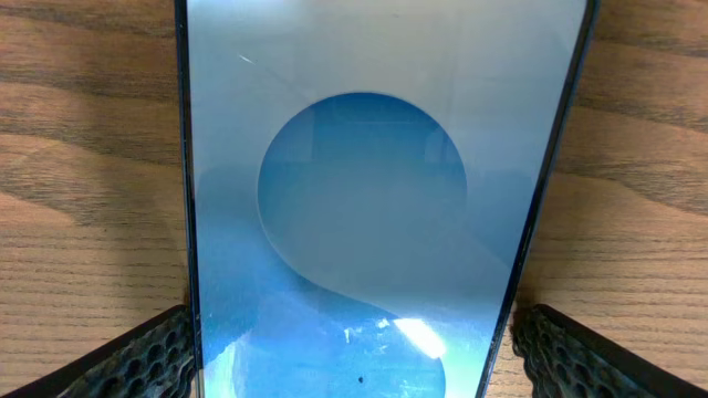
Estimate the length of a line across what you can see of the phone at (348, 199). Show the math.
Real size ≈ 7.9 cm
Opposite edges: (186, 199), (541, 199)
Size in pixels = 541 - 186 = 355 px
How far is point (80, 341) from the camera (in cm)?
9.7
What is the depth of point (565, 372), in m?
0.075
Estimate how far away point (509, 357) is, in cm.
10.0
